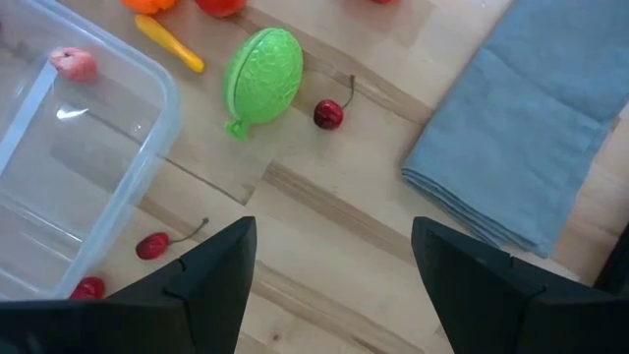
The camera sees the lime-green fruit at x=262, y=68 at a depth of 8.4 inches.
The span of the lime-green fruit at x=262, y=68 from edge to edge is 2.1 inches.
